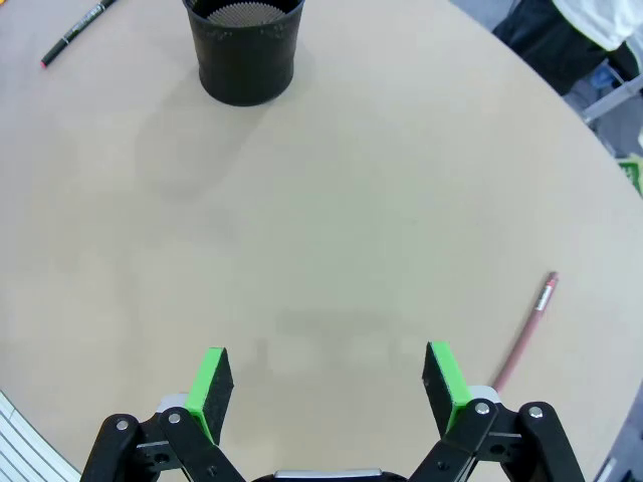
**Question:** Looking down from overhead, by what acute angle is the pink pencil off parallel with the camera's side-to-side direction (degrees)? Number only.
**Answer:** 53

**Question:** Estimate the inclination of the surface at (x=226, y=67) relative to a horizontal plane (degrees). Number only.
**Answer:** 89

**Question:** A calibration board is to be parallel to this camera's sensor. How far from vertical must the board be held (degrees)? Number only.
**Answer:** 77

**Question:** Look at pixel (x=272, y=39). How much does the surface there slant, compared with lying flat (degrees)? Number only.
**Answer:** 86

